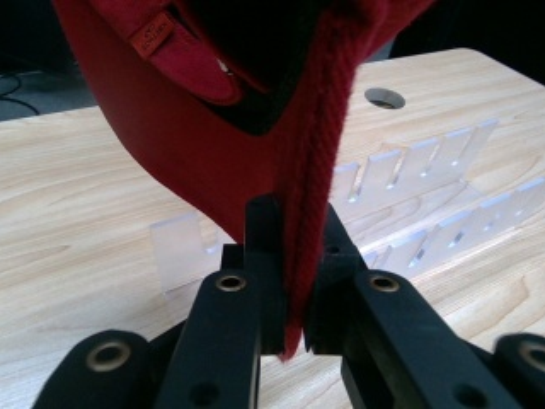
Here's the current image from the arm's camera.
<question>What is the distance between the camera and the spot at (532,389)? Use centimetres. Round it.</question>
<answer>5cm</answer>
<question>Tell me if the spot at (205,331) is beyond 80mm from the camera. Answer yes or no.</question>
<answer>no</answer>
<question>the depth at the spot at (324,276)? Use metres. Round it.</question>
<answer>0.08m</answer>
